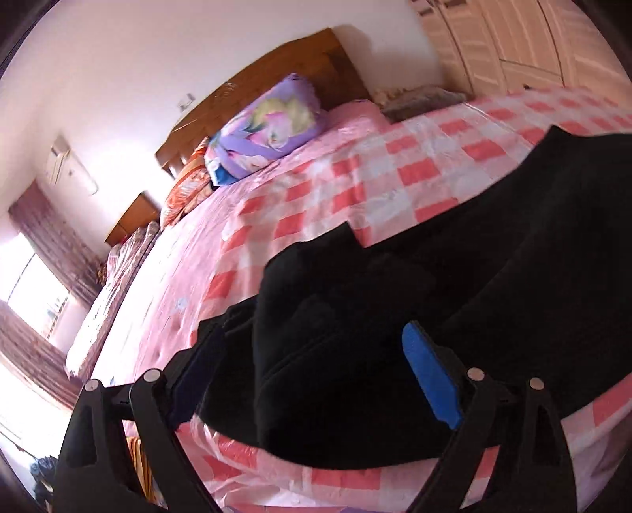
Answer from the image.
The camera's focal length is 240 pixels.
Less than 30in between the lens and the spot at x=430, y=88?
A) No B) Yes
A
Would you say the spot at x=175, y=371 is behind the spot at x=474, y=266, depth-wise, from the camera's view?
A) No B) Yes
A
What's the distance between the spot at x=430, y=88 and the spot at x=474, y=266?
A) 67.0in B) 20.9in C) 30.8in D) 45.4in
A
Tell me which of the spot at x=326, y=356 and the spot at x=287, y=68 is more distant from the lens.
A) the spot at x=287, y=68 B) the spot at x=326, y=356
A
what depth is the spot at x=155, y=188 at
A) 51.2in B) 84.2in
B
